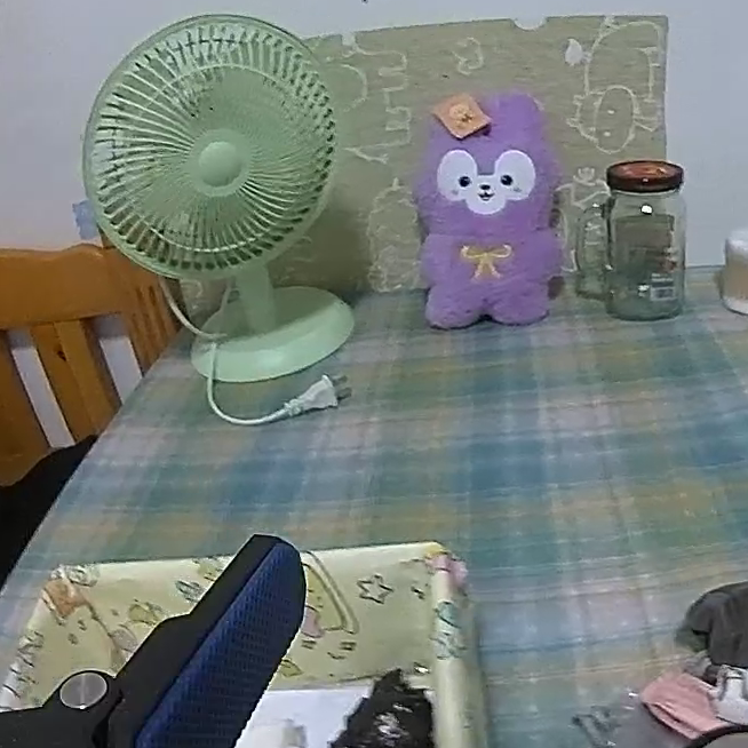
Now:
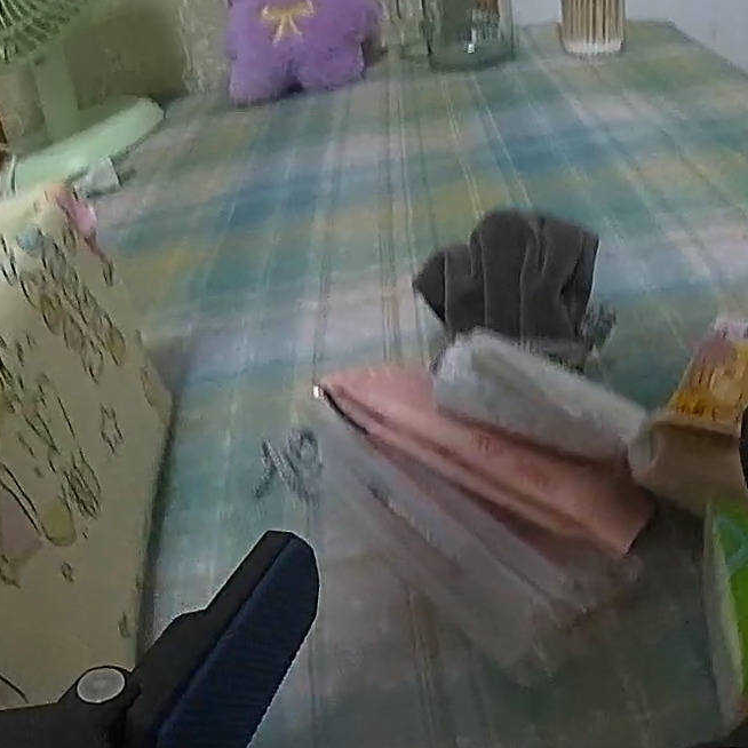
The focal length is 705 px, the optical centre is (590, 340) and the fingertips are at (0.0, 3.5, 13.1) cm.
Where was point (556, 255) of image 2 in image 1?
out of view
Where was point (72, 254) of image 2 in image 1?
[460, 608]
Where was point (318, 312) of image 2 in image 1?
[579, 599]
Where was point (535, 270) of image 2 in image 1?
out of view
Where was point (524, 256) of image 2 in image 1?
out of view
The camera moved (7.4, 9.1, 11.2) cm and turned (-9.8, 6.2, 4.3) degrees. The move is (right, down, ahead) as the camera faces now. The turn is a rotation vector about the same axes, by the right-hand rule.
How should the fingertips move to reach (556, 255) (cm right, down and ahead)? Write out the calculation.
In image 1: out of view, so can't triangulate
Estimated depth ≈ 20.7 cm
Right of the camera = (x − centre x) × depth / focal length = (556 − 590) × 20.7 / 705 = -1.0 cm
Down from the camera = (y − centre y) × depth / focal length = (255 − 340) × 20.7 / 705 = -2.5 cm
From the fingertips = (right, down, depth) − fingertips = (-1.0, -2.5, 20.7) − (0.0, 3.5, 13.1) = (-1.0, -6.0, 7.6) cm
Is that point where the fingertips would close? no
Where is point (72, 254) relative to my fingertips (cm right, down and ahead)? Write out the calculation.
In image 1: (460, 608)
Lens distortion: too large to triangulate
Estimated depth ≈ 16.3 cm
Right of the camera ≈ -15.1 cm
Down from the camera ≈ -2.5 cm
From the fingertips = (right, down, depth) − fingertips = (-15.1, -2.5, 16.3) − (0.0, 3.5, 13.1) = (-15.1, -6.0, 3.2) cm
Is that point where the fingertips would close? no
